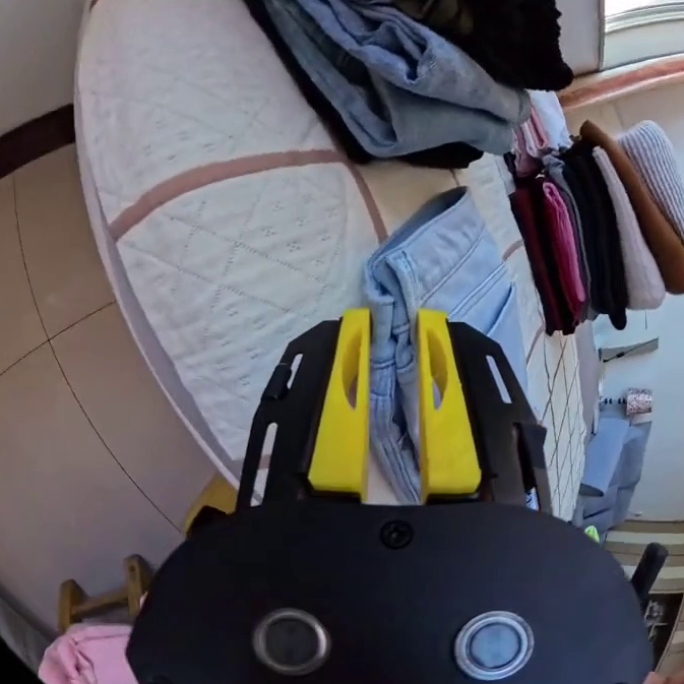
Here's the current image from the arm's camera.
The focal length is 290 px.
> dist the point at (451, 77) to the point at (457, 86)?
A: 0.095 m
B: 0.026 m
C: 0.013 m
D: 0.049 m
C: 0.013 m
> How much distance separates the camera from the point at (564, 201)?
A: 0.252 m
B: 0.166 m
C: 0.384 m
C: 0.384 m
> I'd like the distance from the camera to the point at (622, 192).
A: 0.562 m
B: 0.283 m
B: 0.283 m
> Would you say the point at (199, 366) lies more than 0.12 m from where the camera is?
A: No
B: Yes
B: Yes
> What distance separates the point at (534, 548) from the camera?
A: 0.040 m
B: 0.061 m
A: 0.040 m
> What is the true 3D distance from the point at (564, 201) to the point at (411, 59)?
A: 0.473 m
B: 0.722 m
A: 0.473 m
> Depth estimate for the point at (451, 77), please.
A: 0.078 m
B: 0.054 m
C: 0.113 m
C: 0.113 m
> Is the point at (457, 86) nearer than 0.059 m to the camera or not?
A: No
B: Yes
A: No
